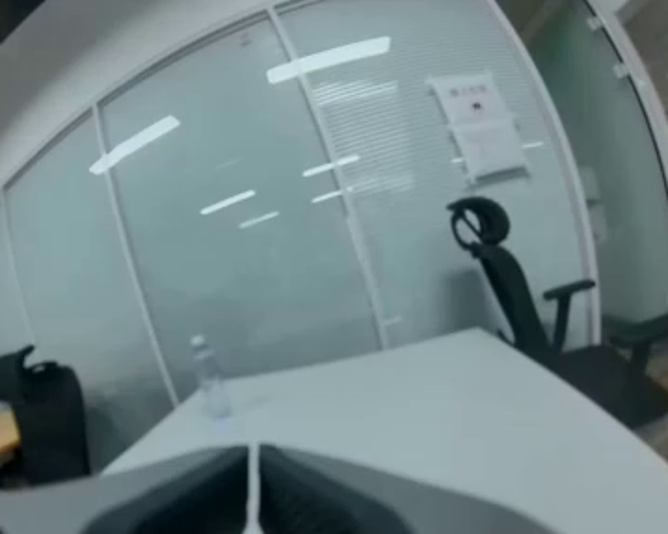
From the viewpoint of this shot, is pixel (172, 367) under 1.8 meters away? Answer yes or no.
yes
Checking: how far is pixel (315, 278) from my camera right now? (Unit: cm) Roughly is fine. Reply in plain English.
The depth of pixel (315, 278) is 118 centimeters.
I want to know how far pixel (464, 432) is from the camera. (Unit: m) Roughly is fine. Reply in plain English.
In this image, the depth of pixel (464, 432) is roughly 0.42 meters.
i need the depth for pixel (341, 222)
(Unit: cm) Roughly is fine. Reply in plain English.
From where the picture was taken, pixel (341, 222) is about 118 centimeters away.
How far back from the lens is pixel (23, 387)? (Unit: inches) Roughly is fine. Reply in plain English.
Measured from the camera, pixel (23, 387) is 15 inches away.
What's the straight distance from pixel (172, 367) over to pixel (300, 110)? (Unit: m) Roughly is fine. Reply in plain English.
The distance separating pixel (172, 367) and pixel (300, 110) is roughly 1.38 meters.
